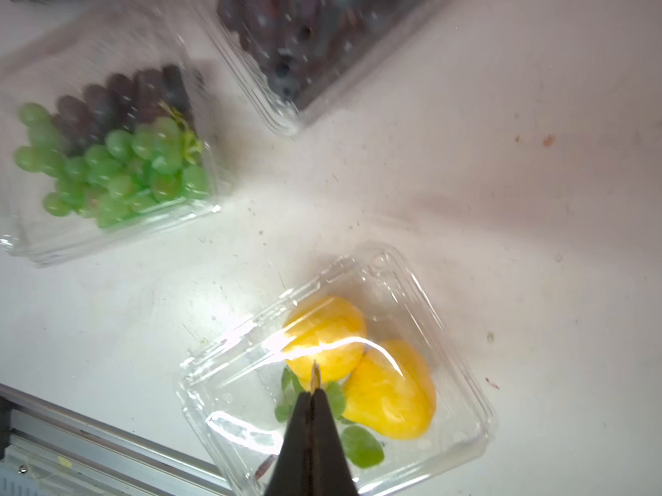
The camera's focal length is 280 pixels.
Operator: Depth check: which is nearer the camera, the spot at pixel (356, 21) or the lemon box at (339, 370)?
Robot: The spot at pixel (356, 21) is closest.
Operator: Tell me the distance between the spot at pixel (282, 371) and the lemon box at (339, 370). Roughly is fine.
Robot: Best guess: 76 mm.
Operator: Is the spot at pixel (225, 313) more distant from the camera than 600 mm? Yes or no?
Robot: No.
